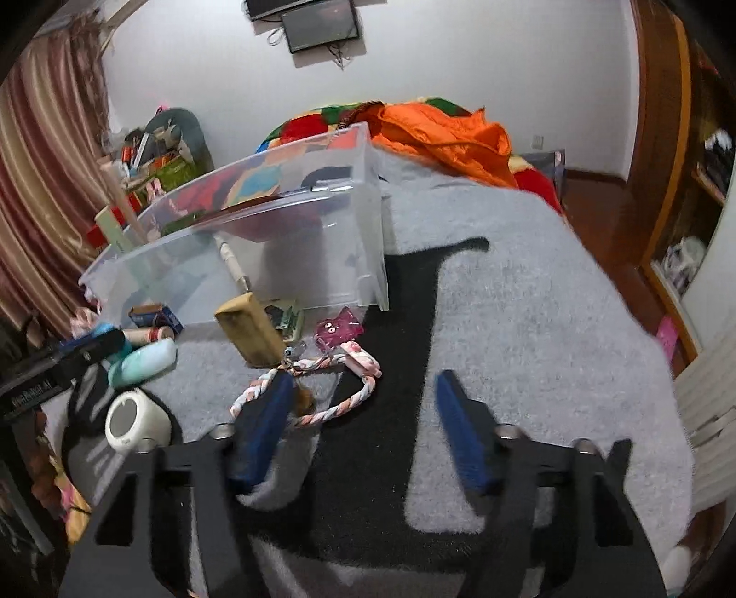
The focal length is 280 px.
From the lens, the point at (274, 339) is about 0.140 metres away.
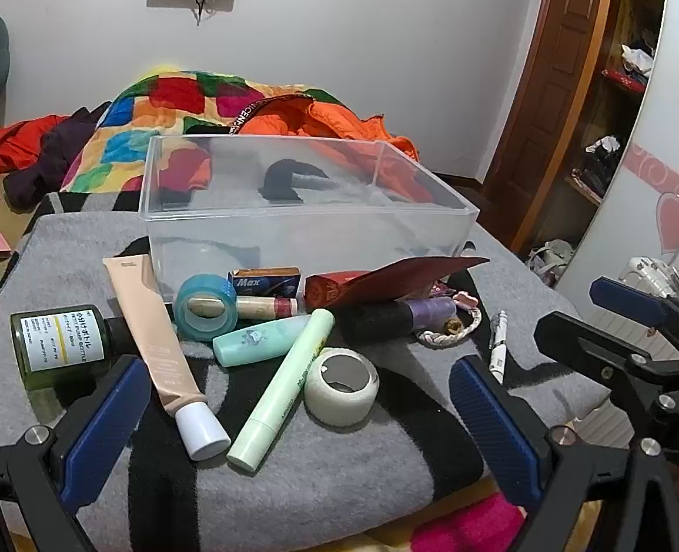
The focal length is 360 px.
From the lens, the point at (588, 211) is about 1.418 metres away.
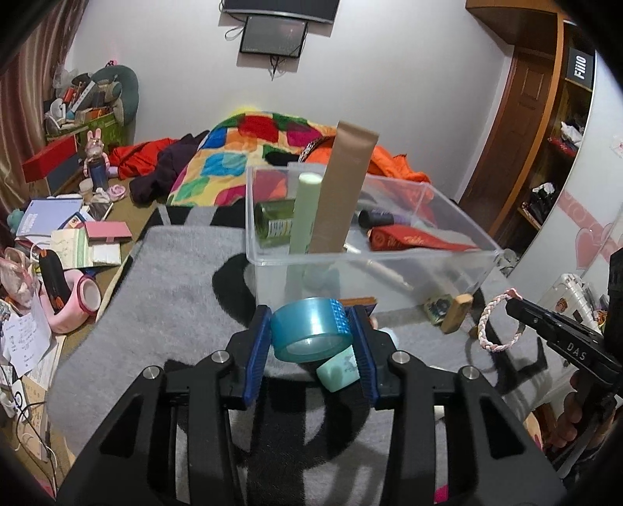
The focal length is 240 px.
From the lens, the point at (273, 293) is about 0.161 metres away.
